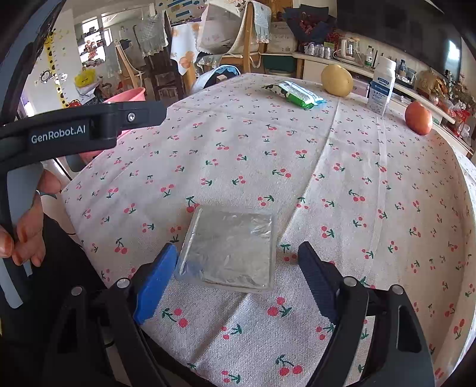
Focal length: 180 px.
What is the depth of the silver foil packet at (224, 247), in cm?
12.3
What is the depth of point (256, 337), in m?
0.085
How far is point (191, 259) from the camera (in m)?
0.112
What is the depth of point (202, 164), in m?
0.189
